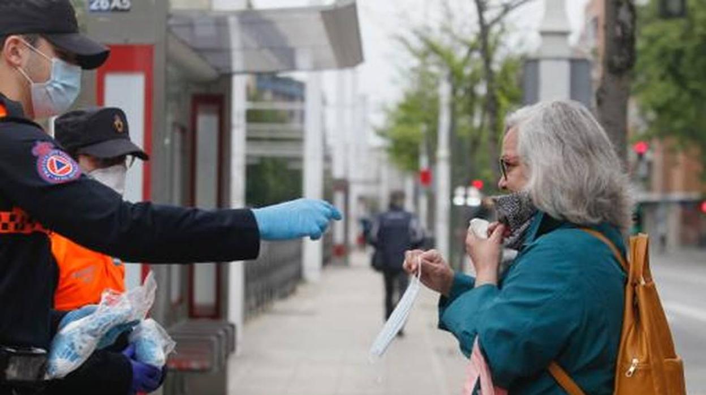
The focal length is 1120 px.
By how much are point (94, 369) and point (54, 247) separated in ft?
2.36

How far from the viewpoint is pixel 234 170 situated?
506 inches

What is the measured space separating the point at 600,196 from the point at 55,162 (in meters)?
1.35

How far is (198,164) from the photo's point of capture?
852cm

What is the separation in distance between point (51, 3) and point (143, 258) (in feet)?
2.32

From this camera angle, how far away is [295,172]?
166 feet

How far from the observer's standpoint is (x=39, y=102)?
2648 mm

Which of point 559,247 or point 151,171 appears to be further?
point 151,171

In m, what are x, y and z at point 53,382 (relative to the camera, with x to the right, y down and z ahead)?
(-0.71, 0.44, 2.64)

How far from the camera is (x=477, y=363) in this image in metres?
2.77

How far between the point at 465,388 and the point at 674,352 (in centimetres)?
53

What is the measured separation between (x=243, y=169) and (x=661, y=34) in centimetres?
2804

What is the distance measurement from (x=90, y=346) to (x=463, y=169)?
66.3ft

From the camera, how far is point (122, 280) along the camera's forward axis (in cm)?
395

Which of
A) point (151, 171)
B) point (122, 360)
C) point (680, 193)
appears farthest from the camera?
point (680, 193)

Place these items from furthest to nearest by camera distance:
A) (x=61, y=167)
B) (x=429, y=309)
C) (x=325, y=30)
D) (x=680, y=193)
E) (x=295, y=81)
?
1. (x=680, y=193)
2. (x=295, y=81)
3. (x=429, y=309)
4. (x=325, y=30)
5. (x=61, y=167)

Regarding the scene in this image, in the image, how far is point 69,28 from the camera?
2646 millimetres

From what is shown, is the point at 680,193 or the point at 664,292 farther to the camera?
the point at 680,193

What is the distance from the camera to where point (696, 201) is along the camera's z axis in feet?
222

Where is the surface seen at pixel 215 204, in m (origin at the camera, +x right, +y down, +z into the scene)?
(-1.06, 0.05, 8.56)

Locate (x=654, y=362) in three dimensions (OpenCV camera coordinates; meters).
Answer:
(0.73, 0.40, 2.69)

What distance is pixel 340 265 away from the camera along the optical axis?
1421 inches

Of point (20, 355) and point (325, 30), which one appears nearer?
point (20, 355)
